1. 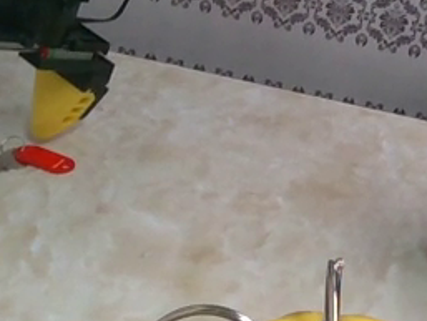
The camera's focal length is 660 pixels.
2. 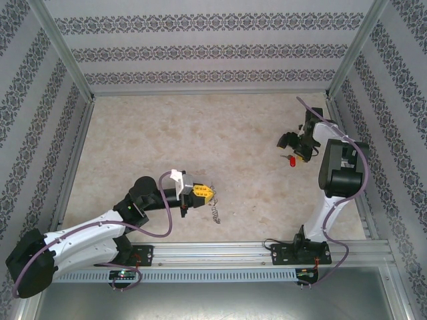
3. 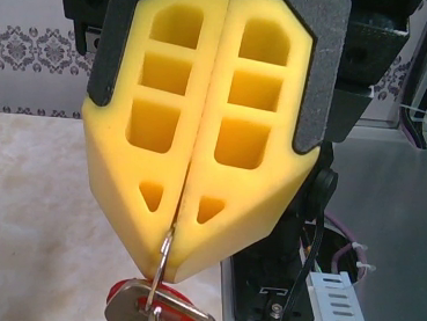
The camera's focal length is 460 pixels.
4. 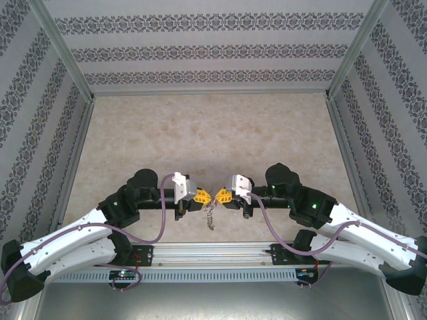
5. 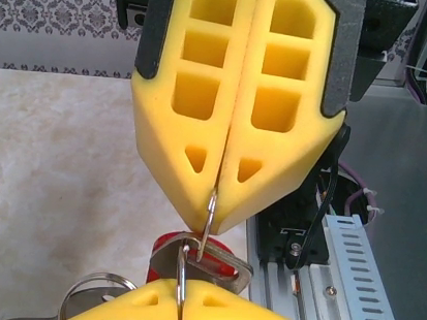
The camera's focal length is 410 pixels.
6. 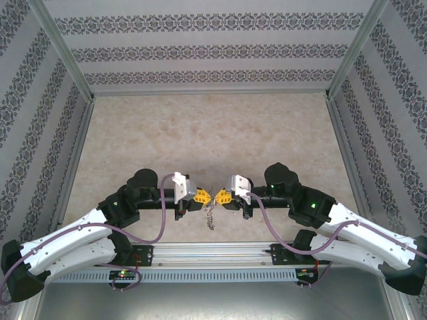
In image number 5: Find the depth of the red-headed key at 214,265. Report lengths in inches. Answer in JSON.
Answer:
{"estimate_in": 3.9}
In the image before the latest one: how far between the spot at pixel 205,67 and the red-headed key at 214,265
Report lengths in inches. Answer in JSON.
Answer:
{"estimate_in": 1.9}
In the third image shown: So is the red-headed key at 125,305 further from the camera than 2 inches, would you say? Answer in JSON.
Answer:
{"estimate": true}
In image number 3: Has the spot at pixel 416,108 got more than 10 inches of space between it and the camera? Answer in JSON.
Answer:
{"estimate": true}
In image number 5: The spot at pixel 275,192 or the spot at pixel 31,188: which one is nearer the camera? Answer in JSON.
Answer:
{"estimate": "spot at pixel 275,192"}
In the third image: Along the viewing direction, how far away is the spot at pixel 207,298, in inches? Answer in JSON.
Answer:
{"estimate_in": 16.6}
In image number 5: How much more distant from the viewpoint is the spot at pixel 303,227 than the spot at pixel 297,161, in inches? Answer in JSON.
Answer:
{"estimate_in": 13.3}
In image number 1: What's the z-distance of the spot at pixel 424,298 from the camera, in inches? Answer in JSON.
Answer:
{"estimate_in": 17.0}
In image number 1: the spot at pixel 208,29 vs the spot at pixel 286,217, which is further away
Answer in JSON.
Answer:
{"estimate": "spot at pixel 208,29"}
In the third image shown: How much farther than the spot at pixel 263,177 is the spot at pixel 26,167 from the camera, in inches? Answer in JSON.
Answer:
{"estimate_in": 18.0}
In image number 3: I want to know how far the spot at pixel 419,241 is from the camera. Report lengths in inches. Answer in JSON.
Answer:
{"estimate_in": 20.9}
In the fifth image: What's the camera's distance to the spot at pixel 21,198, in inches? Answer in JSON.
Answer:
{"estimate_in": 17.4}
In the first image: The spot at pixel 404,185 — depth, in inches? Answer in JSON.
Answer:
{"estimate_in": 21.4}
